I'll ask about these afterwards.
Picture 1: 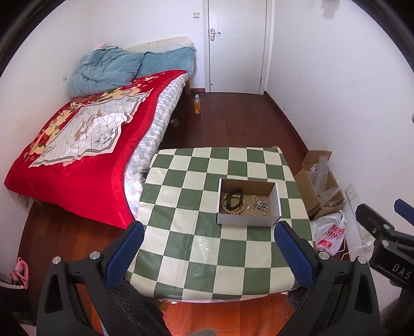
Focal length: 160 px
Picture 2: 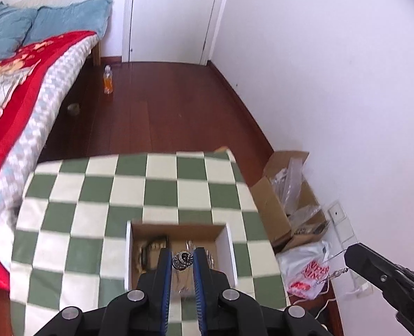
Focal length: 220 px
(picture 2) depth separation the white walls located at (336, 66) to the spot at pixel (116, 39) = 99 cm.
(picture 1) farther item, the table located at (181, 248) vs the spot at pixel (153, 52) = The spot at pixel (153, 52).
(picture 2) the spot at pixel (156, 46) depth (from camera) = 198 cm.
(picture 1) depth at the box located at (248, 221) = 43 cm.
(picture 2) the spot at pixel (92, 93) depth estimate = 147 cm.
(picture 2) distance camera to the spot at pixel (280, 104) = 123 cm.
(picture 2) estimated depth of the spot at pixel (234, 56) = 174 cm.
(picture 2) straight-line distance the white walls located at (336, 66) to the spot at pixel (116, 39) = 198 cm.
